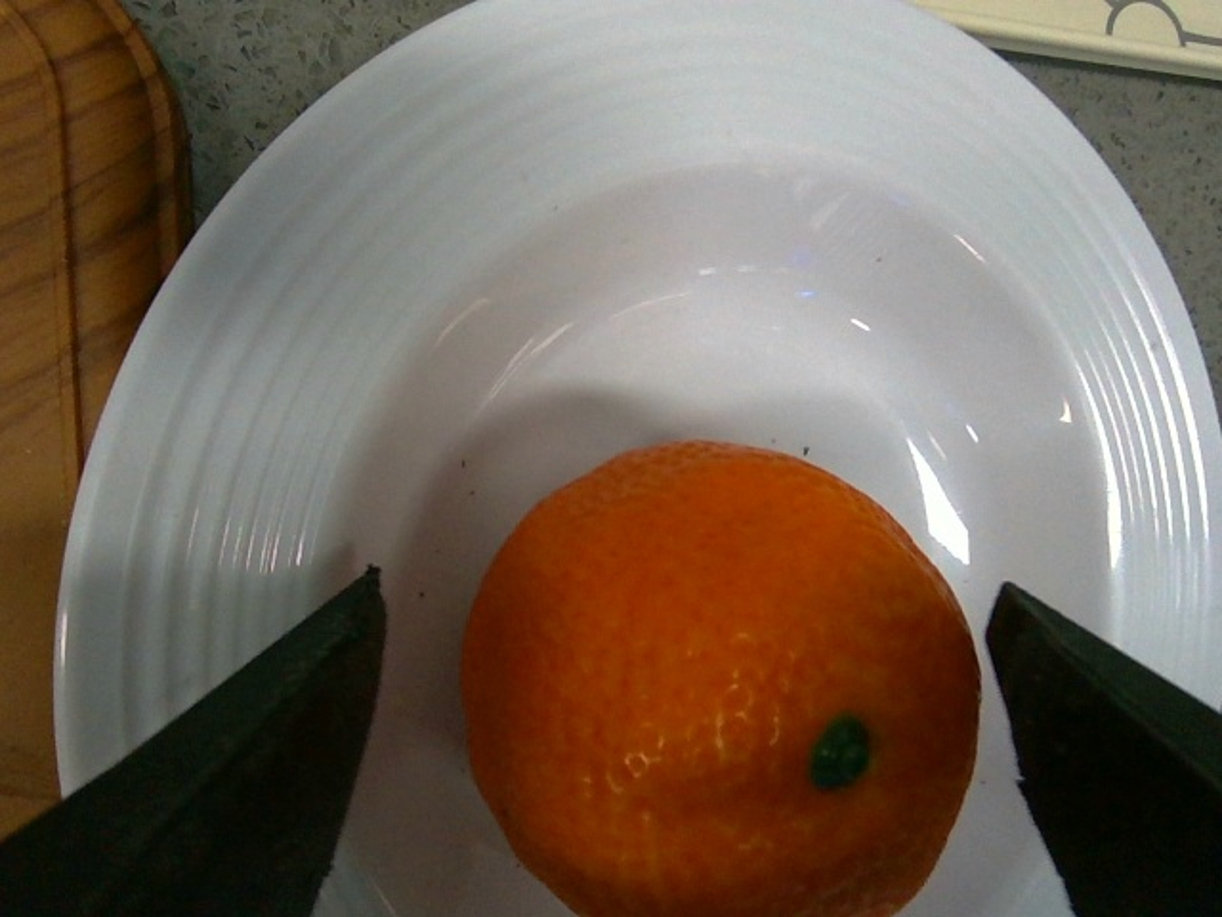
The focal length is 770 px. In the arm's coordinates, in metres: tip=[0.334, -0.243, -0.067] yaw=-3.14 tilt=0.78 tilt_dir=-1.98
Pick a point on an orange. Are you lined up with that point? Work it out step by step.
Orange: at (716, 679)
Spot straight below the gripper: (687, 608)
Error right in the image ≈ -0.006 m, after correcting for the viewing angle (in raw pixels, the point is right of the landing spot)
Error up in the image ≈ -0.007 m
Image right, in the arm's axes = (cos(yaw), sin(yaw)) = (cos(-3.14), sin(-3.14)) = (-1.000, -0.002)
Image up, in the arm's axes = (-sin(yaw), cos(yaw)) = (0.002, -1.000)
Move = error right × image right + error up × image up = -0.006 × (-1.000, -0.002) + (-0.007) × (0.002, -1.000) = (0.006, 0.007) m
Target = tip + move = (0.334, -0.243) + (0.006, 0.007) = (0.340, -0.236) m
Distance to move = √(0.006² + 0.007²) = 0.009 m
Lined up (within 0.02 m)? 0.009 < 0.02, so yes
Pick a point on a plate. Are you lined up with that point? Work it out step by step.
Plate: at (247, 381)
Spot straight below the gripper: (687, 608)
Error right in the image ≈ -0.057 m
Error up in the image ≈ 0.028 m
Image right, in the arm's axes = (cos(yaw), sin(yaw)) = (cos(-3.14), sin(-3.14)) = (-1.000, -0.002)
Image up, in the arm's axes = (-sin(yaw), cos(yaw)) = (0.002, -1.000)
Move = error right × image right + error up × image up = -0.057 × (-1.000, -0.002) + 0.028 × (0.002, -1.000) = (0.057, -0.028) m
Target = tip + move = (0.334, -0.243) + (0.057, -0.028) = (0.391, -0.271) m
Distance to move = √(0.057² + (-0.028)²) = 0.064 m
Lined up (within 0.02 m)? 0.064 ≥ 0.02, so no
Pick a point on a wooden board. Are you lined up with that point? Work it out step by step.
Wooden board: at (60, 381)
Spot straight below the gripper: (687, 608)
Error right in the image ≈ -0.083 m
Error up in the image ≈ 0.030 m
Image right, in the arm's axes = (cos(yaw), sin(yaw)) = (cos(-3.14), sin(-3.14)) = (-1.000, -0.002)
Image up, in the arm's axes = (-sin(yaw), cos(yaw)) = (0.002, -1.000)
Move = error right × image right + error up × image up = -0.083 × (-1.000, -0.002) + 0.030 × (0.002, -1.000) = (0.083, -0.030) m
Target = tip + move = (0.334, -0.243) + (0.083, -0.030) = (0.417, -0.273) m
Distance to move = √(0.083² + (-0.030)²) = 0.088 m
Lined up (within 0.02 m)? 0.088 ≥ 0.02, so no
